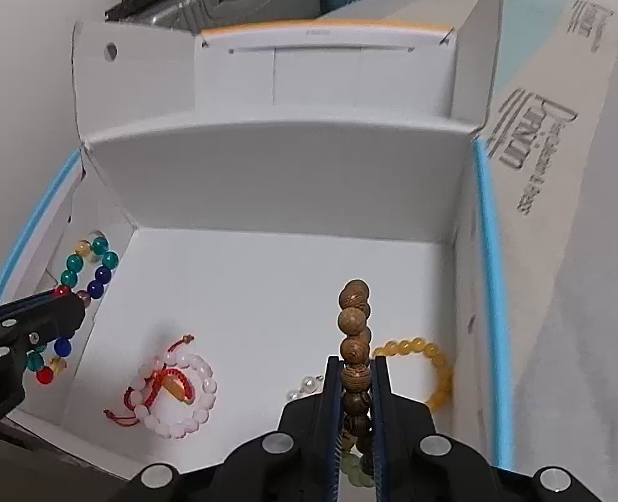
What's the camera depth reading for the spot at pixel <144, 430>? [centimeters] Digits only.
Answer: 26.3
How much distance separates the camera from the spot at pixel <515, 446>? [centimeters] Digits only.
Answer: 21.1
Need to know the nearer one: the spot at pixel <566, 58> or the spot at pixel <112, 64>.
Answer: spot at pixel <112, 64>
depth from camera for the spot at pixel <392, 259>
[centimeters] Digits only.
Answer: 31.8
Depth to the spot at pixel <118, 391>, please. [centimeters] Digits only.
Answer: 28.6
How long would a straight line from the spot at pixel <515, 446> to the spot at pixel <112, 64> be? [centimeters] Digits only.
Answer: 48.4
